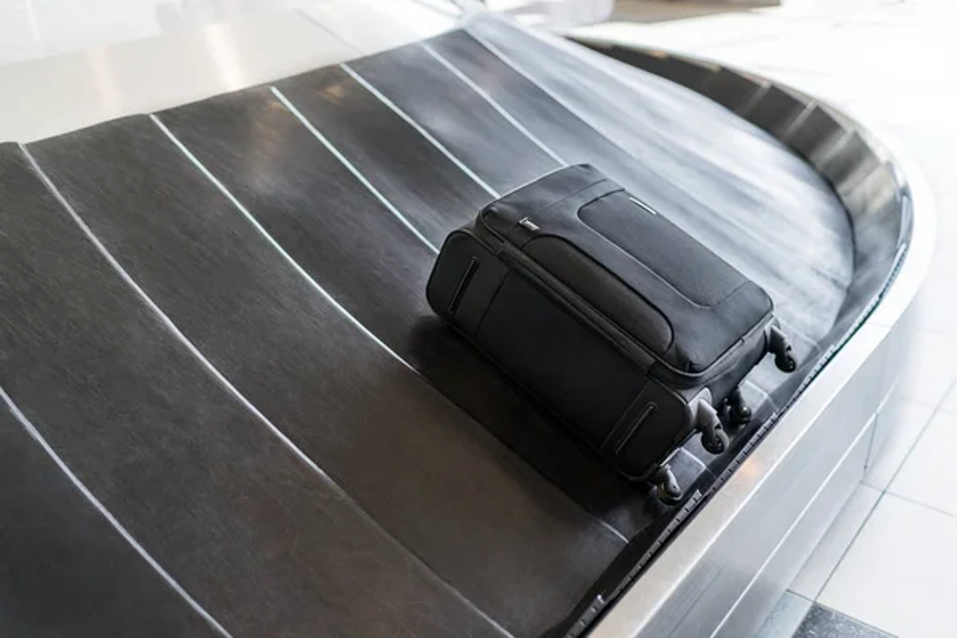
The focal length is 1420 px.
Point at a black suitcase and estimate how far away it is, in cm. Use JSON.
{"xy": [610, 316], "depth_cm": 198.0}
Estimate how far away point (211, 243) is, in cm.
214.9
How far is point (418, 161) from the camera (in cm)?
247.2
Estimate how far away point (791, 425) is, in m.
2.148
